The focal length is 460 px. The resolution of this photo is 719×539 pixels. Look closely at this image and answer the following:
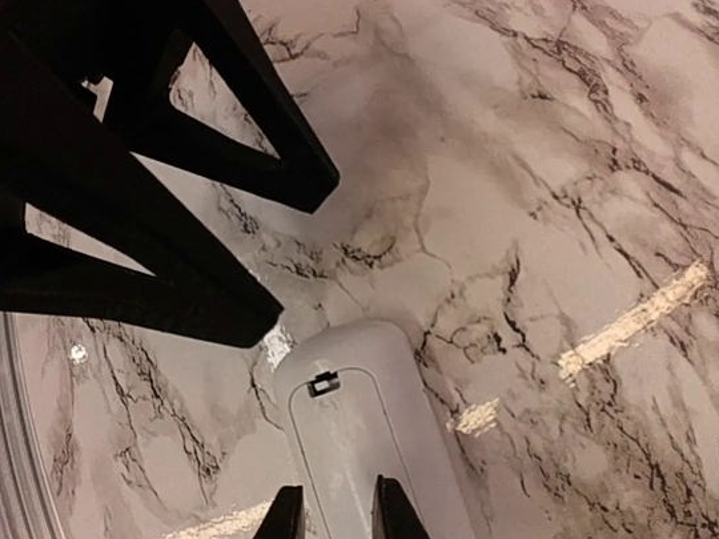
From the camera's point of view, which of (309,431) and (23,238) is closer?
(23,238)

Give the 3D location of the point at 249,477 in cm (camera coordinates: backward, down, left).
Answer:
(-15.0, 7.5, 3.9)

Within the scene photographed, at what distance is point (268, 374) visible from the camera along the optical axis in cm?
15.7

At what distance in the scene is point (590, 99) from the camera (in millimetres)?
137

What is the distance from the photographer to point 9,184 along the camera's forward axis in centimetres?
5.5

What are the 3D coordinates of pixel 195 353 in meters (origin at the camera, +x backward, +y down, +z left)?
(-0.170, 0.033, 0.064)

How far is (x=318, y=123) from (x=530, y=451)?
0.139m

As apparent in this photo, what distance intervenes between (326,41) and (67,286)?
151 mm

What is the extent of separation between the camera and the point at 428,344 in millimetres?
140

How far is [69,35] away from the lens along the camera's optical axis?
78 mm

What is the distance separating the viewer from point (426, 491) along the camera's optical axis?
0.373 ft

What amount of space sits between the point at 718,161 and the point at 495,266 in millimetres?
86

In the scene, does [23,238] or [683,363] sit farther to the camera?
[683,363]

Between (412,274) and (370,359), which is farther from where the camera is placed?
(412,274)

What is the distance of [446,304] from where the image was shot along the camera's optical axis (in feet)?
0.461

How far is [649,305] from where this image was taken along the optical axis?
0.118 metres

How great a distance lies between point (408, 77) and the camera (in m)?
0.164

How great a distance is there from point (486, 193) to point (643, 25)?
0.095 m

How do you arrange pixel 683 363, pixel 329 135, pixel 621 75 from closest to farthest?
pixel 683 363
pixel 621 75
pixel 329 135

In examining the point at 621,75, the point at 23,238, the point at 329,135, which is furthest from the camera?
the point at 329,135

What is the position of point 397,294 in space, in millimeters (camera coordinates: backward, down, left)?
(-147, 8, -12)

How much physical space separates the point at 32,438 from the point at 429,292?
23.1 centimetres

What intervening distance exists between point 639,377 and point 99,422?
0.218m
